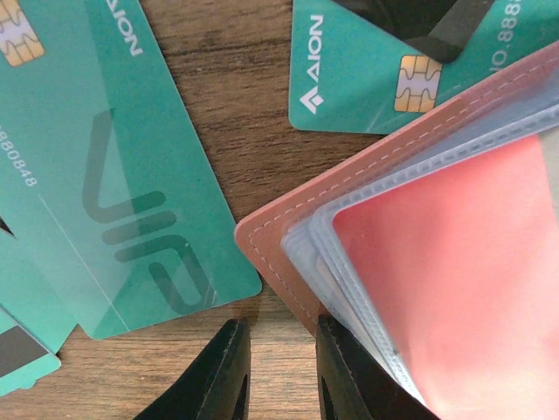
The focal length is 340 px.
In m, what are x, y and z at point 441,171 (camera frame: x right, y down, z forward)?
(0.033, -0.008, 0.070)

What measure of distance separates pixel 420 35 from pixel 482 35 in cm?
1.2

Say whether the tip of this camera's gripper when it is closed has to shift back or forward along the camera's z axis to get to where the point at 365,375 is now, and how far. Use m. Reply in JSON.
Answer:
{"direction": "back", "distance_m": 0.034}

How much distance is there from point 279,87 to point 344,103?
0.047ft

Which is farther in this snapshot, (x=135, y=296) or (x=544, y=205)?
(x=135, y=296)

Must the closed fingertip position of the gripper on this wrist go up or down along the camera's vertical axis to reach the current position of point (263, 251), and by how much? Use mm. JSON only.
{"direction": "up", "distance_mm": 25}

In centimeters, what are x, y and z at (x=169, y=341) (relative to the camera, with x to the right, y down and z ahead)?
(-3.4, 3.9, 10.3)

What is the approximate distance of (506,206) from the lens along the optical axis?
2.84 inches

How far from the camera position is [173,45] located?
0.229ft

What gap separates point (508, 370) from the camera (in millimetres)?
89

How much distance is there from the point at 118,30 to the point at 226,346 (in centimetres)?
6.9

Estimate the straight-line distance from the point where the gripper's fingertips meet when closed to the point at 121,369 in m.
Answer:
0.056

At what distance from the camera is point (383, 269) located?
8.0cm

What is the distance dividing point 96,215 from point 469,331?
0.098 m

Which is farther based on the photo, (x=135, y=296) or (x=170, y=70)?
(x=135, y=296)

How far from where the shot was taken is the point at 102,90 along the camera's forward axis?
0.073 metres

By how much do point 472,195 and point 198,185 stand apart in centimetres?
6.1

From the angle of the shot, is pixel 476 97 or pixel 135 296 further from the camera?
pixel 135 296

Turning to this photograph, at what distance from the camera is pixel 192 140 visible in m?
0.077

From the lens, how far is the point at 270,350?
10.2cm

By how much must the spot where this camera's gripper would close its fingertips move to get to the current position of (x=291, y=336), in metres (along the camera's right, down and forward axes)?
(0.002, 0.001, 0.004)

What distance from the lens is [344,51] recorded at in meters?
0.069

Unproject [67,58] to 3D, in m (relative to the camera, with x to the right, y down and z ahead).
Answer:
(-0.045, -0.032, 0.070)

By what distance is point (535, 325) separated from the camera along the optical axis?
8.4cm
